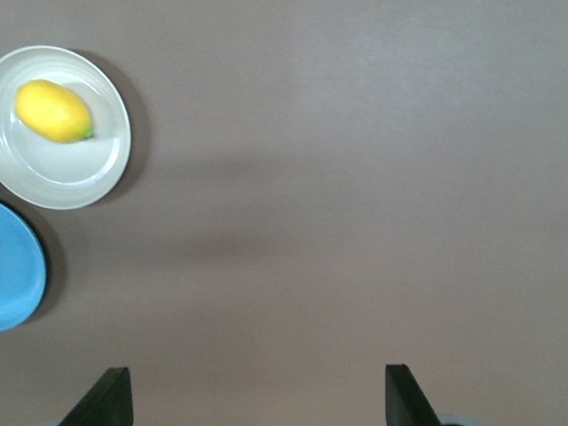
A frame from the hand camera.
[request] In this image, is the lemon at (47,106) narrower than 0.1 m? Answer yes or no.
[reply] yes
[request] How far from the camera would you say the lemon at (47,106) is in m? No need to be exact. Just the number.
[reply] 0.48
